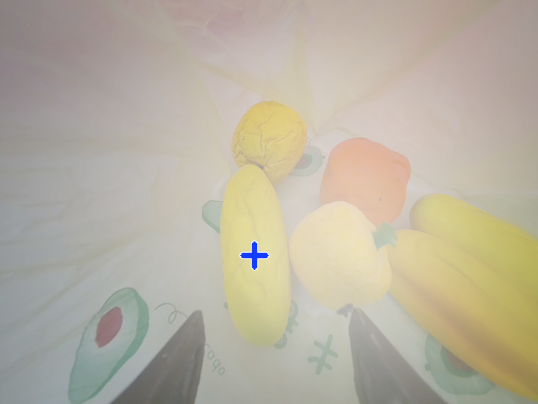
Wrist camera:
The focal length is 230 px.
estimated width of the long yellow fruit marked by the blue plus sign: 5 centimetres
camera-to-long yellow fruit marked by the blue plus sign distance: 15 centimetres
